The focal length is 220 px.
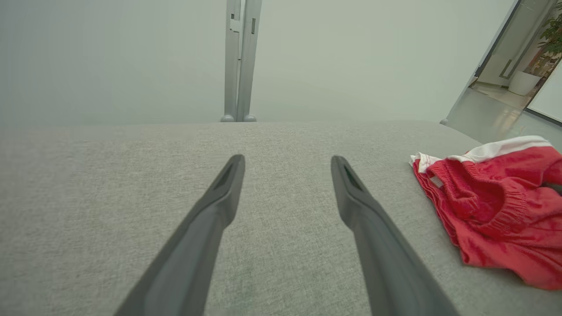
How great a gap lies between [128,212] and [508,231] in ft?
1.097

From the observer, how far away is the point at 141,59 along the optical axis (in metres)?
0.487

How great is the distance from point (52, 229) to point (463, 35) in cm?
115.8

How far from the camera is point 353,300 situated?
0.145 metres

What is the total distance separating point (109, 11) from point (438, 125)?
0.785 metres

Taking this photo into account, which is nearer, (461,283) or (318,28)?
(461,283)

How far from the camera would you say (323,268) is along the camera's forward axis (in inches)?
6.29

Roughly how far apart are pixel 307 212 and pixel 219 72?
48.5cm

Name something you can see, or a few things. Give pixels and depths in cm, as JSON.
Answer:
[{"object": "shorts", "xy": [496, 206], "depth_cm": 20.1}, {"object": "grey metal post", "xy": [239, 61], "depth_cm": 56.9}]

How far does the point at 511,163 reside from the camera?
23.3cm

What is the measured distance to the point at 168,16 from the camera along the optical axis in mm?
461

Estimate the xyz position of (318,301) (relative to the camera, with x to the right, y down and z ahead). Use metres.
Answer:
(0.025, 0.102, 0.141)

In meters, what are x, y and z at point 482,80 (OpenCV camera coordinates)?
(3.183, -1.099, 3.258)

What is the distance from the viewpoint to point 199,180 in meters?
0.213

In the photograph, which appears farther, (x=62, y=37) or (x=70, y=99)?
(x=70, y=99)

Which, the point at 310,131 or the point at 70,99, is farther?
the point at 70,99

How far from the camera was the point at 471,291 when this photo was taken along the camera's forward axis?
16.6cm

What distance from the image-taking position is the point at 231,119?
0.643 metres
